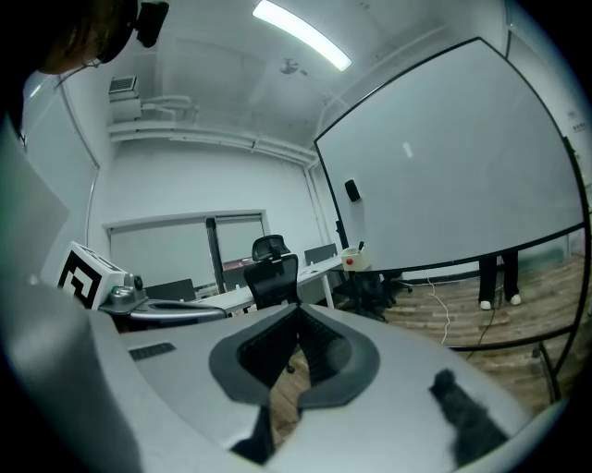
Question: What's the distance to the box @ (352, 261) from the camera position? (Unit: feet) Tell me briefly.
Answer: Somewhere near 2.1 ft.

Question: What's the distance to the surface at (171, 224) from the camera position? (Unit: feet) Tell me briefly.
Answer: Somewhere near 4.7 ft.

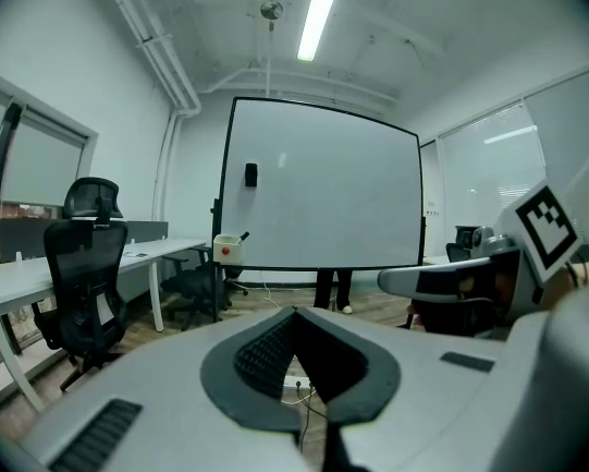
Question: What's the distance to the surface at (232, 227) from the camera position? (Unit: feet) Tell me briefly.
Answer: Somewhere near 2.4 ft.

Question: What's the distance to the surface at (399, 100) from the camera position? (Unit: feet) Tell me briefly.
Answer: Somewhere near 7.0 ft.

